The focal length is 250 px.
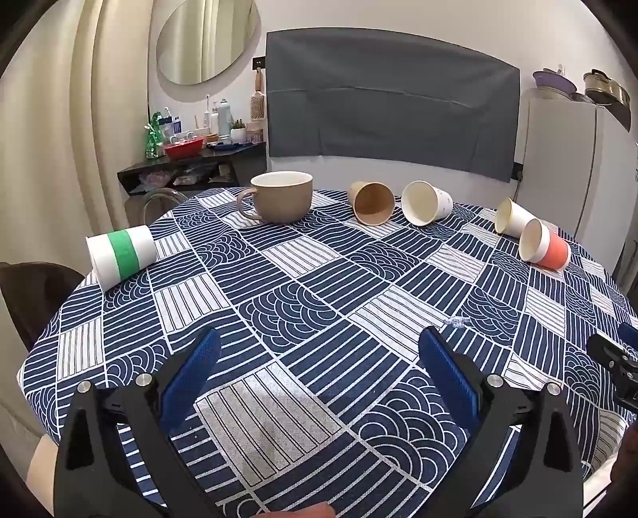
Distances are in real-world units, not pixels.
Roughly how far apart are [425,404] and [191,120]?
4.147ft

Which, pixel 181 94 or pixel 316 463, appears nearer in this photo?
pixel 316 463

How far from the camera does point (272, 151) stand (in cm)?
100.3

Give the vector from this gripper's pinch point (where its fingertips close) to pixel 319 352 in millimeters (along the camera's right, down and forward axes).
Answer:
(1, 38, 53)

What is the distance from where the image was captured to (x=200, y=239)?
0.34m

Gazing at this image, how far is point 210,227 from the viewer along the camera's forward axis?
376 millimetres

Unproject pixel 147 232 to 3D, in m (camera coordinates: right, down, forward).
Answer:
(-0.216, -0.035, 0.256)

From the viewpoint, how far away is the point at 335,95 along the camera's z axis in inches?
32.77

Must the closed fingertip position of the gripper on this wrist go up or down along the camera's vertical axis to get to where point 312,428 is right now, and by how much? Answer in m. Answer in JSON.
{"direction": "down", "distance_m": 0.071}

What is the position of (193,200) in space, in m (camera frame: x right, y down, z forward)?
(-0.282, -0.135, 0.493)

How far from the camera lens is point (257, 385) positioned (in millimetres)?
155

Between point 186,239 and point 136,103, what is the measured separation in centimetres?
109.1

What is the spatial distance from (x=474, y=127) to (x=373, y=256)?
0.97m

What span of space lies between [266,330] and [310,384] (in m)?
0.06

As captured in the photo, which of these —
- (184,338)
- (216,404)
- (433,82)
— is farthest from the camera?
(433,82)

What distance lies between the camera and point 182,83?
2.697ft

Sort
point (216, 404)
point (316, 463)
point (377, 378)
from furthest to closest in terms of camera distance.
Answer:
1. point (377, 378)
2. point (216, 404)
3. point (316, 463)

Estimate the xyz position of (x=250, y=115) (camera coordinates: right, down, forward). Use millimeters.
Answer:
(-296, -631, 915)

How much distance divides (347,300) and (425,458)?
16.1 cm

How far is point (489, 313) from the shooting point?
0.689ft

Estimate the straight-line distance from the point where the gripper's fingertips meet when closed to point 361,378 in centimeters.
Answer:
6.8

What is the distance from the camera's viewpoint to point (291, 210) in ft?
1.20

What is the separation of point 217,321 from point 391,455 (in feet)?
0.58

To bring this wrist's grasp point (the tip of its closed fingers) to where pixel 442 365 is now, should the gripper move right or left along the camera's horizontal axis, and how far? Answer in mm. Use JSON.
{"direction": "right", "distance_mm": 50}

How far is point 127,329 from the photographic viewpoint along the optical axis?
0.18 metres

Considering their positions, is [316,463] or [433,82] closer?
[316,463]

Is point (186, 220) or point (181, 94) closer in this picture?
point (186, 220)
